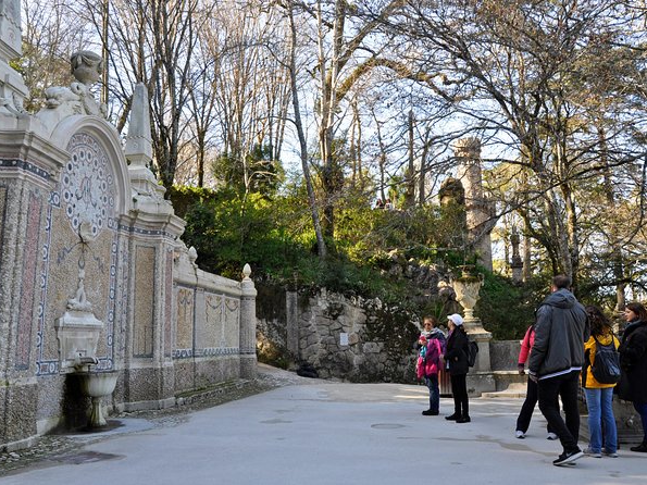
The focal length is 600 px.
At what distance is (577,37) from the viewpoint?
9049 mm

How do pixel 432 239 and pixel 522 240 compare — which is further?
pixel 522 240

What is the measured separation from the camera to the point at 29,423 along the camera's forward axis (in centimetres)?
611

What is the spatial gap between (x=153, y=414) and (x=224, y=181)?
19244 mm

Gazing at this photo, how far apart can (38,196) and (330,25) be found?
18377 mm

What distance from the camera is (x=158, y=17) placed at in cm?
2021

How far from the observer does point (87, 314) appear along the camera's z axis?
803 centimetres

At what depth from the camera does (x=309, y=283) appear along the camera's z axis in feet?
65.5

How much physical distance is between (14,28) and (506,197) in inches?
395

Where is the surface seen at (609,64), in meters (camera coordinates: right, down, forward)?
(4.07, -2.53, 8.51)

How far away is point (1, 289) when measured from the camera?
5893 mm

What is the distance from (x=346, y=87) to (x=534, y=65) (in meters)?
14.4

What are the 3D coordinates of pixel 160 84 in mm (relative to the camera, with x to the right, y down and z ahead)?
(-6273, -6087, 23337)

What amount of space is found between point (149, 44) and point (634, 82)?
17714mm

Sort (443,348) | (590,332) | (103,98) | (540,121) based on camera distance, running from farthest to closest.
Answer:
(103,98)
(540,121)
(443,348)
(590,332)

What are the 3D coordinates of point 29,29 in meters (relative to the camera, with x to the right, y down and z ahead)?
(-10.78, -7.81, 22.37)

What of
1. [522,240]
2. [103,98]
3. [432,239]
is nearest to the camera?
[432,239]

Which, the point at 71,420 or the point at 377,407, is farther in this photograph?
the point at 377,407

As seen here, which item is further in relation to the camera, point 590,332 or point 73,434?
point 73,434

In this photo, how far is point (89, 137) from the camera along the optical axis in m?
8.28

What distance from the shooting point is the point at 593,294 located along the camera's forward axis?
15.2 meters

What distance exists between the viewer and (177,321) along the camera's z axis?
36.1 ft

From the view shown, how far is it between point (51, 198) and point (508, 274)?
91.4ft
